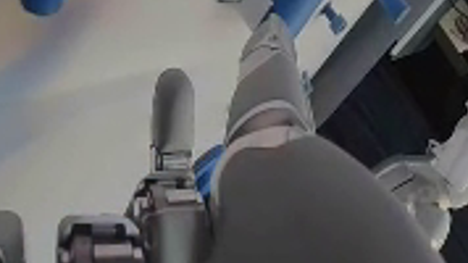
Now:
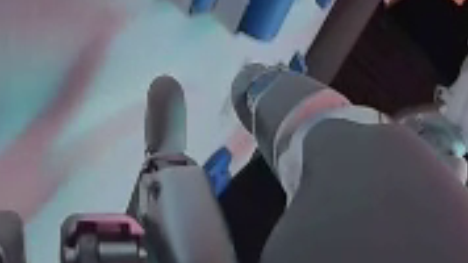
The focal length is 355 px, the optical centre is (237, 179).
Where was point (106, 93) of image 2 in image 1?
[128, 54]
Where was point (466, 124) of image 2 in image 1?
[453, 180]
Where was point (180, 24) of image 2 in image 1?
[209, 7]
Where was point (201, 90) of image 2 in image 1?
[211, 82]
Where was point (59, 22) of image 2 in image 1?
out of view
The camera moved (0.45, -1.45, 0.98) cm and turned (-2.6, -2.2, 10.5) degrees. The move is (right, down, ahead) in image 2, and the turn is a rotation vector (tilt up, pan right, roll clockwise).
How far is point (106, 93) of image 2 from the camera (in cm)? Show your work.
In image 1: (128, 54)
Lens distortion: too large to triangulate
Estimated depth: about 15.0 cm
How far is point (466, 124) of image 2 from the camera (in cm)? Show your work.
In image 1: (453, 180)
Lens distortion: too large to triangulate
Estimated depth: about 32.0 cm
